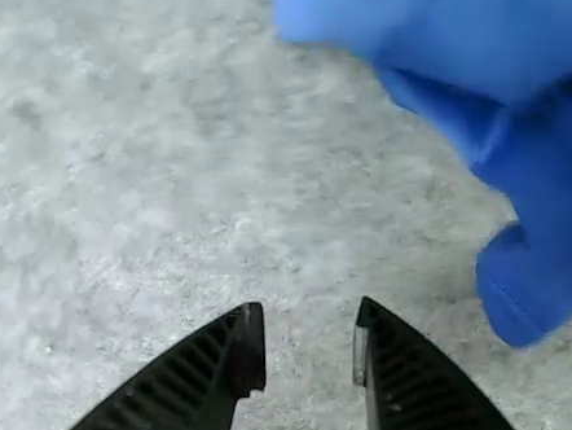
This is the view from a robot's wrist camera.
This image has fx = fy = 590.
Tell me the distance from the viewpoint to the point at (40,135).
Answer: Roughly 20.6cm
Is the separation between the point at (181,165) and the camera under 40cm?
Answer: Yes
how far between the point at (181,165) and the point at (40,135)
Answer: Roughly 4.9cm
